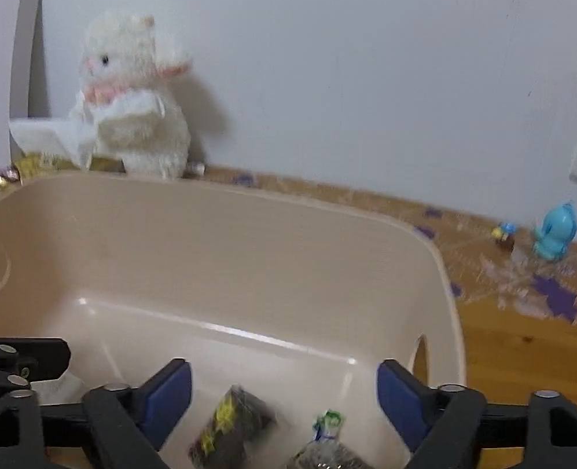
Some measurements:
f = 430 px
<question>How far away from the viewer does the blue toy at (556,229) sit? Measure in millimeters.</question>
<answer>444</answer>
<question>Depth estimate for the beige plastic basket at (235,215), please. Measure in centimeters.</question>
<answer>28.3</answer>
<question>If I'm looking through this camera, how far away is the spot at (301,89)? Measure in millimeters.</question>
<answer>522</answer>
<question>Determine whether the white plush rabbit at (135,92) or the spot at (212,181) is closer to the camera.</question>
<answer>white plush rabbit at (135,92)</answer>
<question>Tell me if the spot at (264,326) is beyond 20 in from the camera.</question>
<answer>no</answer>
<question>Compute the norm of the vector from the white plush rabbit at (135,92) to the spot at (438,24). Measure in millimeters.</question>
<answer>357</answer>
